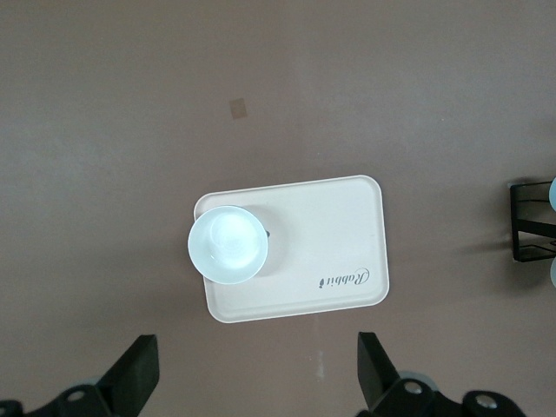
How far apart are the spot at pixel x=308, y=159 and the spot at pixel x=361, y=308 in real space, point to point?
26.9 cm.

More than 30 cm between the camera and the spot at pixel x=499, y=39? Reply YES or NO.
YES.

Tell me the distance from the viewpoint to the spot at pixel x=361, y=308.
57.5 cm.

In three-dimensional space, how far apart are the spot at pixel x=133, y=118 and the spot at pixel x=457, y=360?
68.5 cm.

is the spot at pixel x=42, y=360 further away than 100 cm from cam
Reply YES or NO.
NO.

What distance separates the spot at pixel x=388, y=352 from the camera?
58.4 cm.

